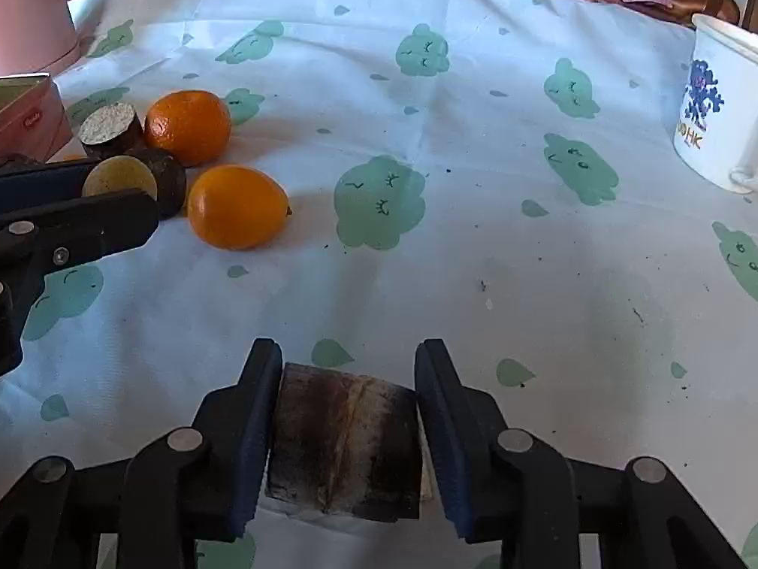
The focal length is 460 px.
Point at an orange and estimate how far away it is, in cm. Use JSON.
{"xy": [237, 208], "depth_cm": 17.6}
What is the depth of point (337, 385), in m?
0.108
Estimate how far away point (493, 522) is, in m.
0.061
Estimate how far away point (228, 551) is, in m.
0.102
